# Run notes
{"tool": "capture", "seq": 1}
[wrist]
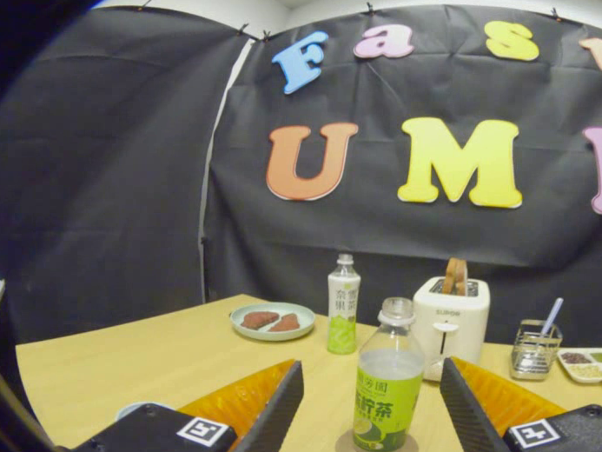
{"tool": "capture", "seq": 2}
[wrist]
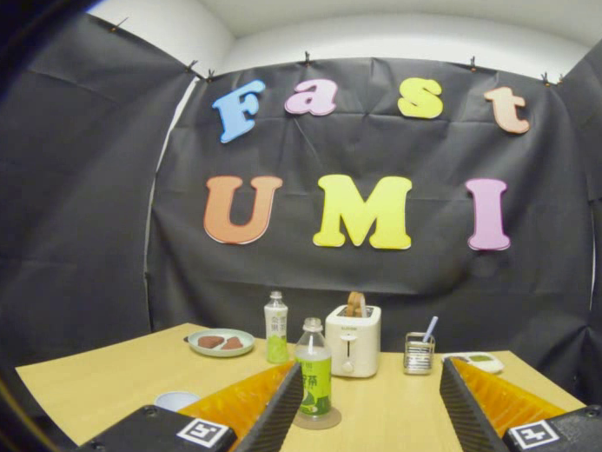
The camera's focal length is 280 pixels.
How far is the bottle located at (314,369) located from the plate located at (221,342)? The distance of the bottle located at (314,369) from the plate located at (221,342) is about 461mm.
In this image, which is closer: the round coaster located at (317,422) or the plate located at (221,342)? In this photo, of the round coaster located at (317,422) and the plate located at (221,342), the one closer to the camera is the round coaster.
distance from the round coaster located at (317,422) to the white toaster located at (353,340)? A straight line from the round coaster located at (317,422) to the white toaster located at (353,340) would be 248mm long.
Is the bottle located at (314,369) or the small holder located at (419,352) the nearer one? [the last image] For the bottle located at (314,369) versus the small holder located at (419,352), closer to the camera is the bottle.
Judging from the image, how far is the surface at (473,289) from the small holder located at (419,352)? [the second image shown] Measured in 3D, the distance from the surface at (473,289) to the small holder located at (419,352) is 344mm.
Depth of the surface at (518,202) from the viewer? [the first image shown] In camera coordinates, the surface at (518,202) has a depth of 518mm.
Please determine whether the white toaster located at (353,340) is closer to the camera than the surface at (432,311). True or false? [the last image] true
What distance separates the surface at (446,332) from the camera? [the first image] The distance from the camera to the surface at (446,332) is 346mm.
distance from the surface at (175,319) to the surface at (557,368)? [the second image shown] The direct distance between the surface at (175,319) and the surface at (557,368) works out to 1489mm.
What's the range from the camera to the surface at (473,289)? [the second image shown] Seen from the camera, the surface at (473,289) lies at a depth of 747mm.
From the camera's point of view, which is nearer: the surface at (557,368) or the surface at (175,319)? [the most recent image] Of the two, the surface at (557,368) and the surface at (175,319), the one nearest the camera is the surface at (557,368).
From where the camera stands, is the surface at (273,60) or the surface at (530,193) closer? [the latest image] Of the surface at (273,60) and the surface at (530,193), the camera is closer to the surface at (530,193).
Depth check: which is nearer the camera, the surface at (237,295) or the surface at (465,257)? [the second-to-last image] Comparing the surface at (237,295) and the surface at (465,257), the smaller distance from the camera belongs to the surface at (465,257).
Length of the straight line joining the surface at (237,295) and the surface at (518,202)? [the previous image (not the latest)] Measured in 3D, the distance from the surface at (237,295) to the surface at (518,202) is 877mm.
